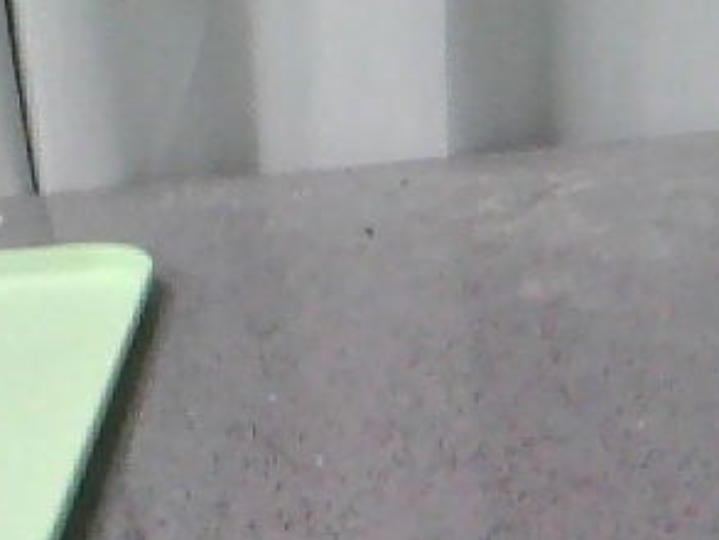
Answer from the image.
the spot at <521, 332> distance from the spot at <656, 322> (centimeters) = 5.0
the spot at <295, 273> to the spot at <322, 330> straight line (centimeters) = 6.5
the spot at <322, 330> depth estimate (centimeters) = 47.0
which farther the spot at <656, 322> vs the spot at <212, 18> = spot at <212, 18>
